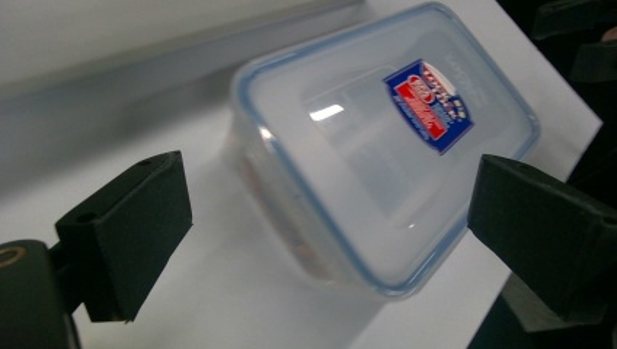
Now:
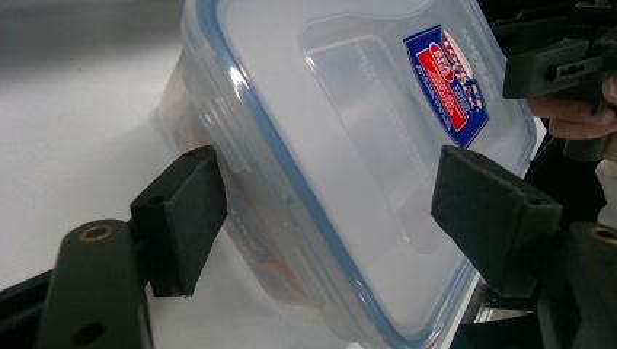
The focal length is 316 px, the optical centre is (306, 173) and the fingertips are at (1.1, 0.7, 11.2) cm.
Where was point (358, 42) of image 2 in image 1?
[344, 89]
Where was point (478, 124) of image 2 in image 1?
[460, 131]
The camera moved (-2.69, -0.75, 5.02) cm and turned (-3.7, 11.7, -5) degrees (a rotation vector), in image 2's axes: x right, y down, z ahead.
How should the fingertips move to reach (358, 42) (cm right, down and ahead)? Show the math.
Same point in image 1: (344, 89)
Lens distortion: small
Corrected for the turn = (344, 89) rotated by (3.7, -11.7, 5) degrees = (288, 68)
Disparity in x = 288 − 358 = -70 px
Pixels from centre = 288 − 306 = -18 px
Depth = (focal length × move right − pixels from centre × move ahead) / disparity = (316 × (-2.69) − (-18) × 5.02) / (-70) = (-850.04 − (-90.36)) / (-70) = -759.68 / (-70) = 10.9 cm
Right of the camera = (x − centre x) × depth / focal length = (358 − 306) × 10.9 / 316 = 1.8 cm
Down from the camera = (y − centre y) × depth / focal length = (42 − 173) × 10.9 / 316 = -4.5 cm
From the fingertips = (right, down, depth) − fingertips = (1.8, -4.5, 10.9) − (1.1, 0.7, 11.2) = (0.7, -5.2, -0.3) cm
If I closed now, would that point be between the fingertips? no
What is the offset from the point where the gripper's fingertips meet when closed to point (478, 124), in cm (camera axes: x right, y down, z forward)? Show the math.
Same point in image 1: (460, 131)
Lens distortion: small
Corrected for the turn = (460, 131) rotated by (3.7, -11.7, 5) degrees = (391, 124)
Disparity in x = 391 − 478 = -87 px
Pixels from centre = 391 − 306 = 85 px
Depth = (focal length × move right − pixels from centre × move ahead) / disparity = (316 × (-2.69) − 85 × 5.02) / (-87) = (-850.04 − 426.7) / (-87) = -1276.74 / (-87) = 14.7 cm
Right of the camera = (x − centre x) × depth / focal length = (478 − 306) × 14.7 / 316 = 8.0 cm
Down from the camera = (y − centre y) × depth / focal length = (124 − 173) × 14.7 / 316 = -2.3 cm
From the fingertips = (right, down, depth) − fingertips = (8.0, -2.3, 14.7) − (1.1, 0.7, 11.2) = (6.9, -3.0, 3.5) cm
If I closed now, would that point be between the fingertips? no
